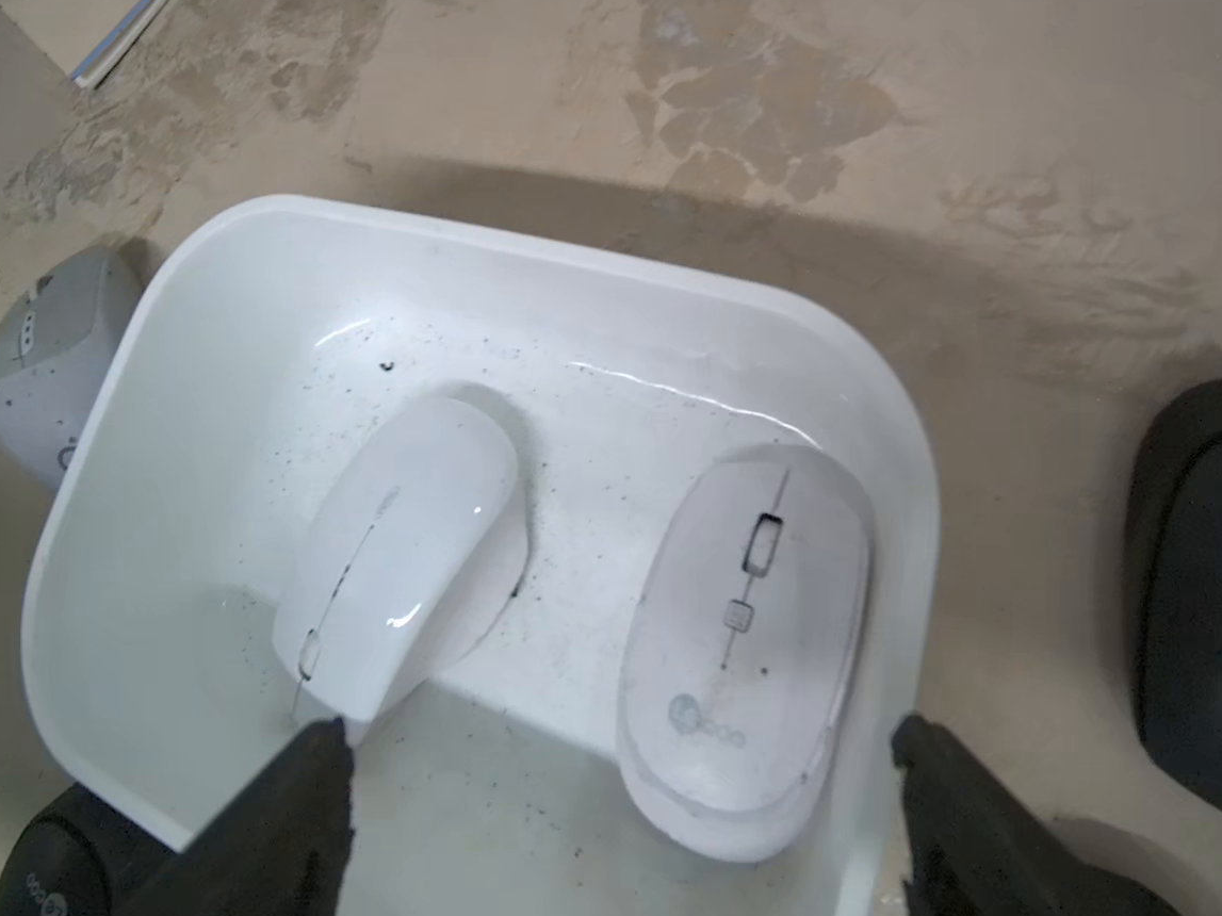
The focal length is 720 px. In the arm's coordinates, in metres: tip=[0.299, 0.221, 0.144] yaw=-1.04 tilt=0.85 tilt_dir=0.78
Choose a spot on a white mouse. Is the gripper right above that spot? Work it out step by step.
White mouse: pixel (745, 632)
Spot straight below the gripper: (733, 712)
Offset right in the picture ≈ 0.004 m
Offset up in the picture ≈ 0.019 m
Picture right, in the arm's axes = (cos(yaw), sin(yaw)) = (cos(-1.04), sin(-1.04)) = (0.506, -0.862)
Picture up, in the arm's axes = (-sin(yaw), cos(yaw)) = (0.862, 0.506)
Move = offset right * picture right + offset up * picture up = 0.004 * (0.506, -0.862) + 0.019 * (0.862, 0.506) = (0.018, 0.006) m
New position = tip + move = (0.299, 0.221) + (0.018, 0.006) = (0.317, 0.227) m
Length of the move = sqrt(0.018^2 + 0.006^2) = 0.019 m
Lined up (within 0.02 m)? 0.019 < 0.02, so yes
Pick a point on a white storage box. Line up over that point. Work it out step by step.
White storage box: pixel (518, 894)
Spot straight below the gripper: (733, 712)
Offset right in the picture ≈ -0.064 m
Offset up in the picture ≈ -0.046 m
Picture right, in the arm's axes = (cos(yaw), sin(yaw)) = (cos(-1.04), sin(-1.04)) = (0.506, -0.862)
Picture up, in the arm's axes = (-sin(yaw), cos(yaw)) = (0.862, 0.506)
Move = offset right * picture right + offset up * picture up = -0.064 * (0.506, -0.862) + (-0.046) * (0.862, 0.506) = (-0.072, 0.032) m
New position = tip + move = (0.299, 0.221) + (-0.072, 0.032) = (0.227, 0.253) m
Length of the move = sqrt((-0.072)^2 + 0.032^2) = 0.079 m
Lined up before moving (within 0.02 m)? 0.079 >= 0.02, so no
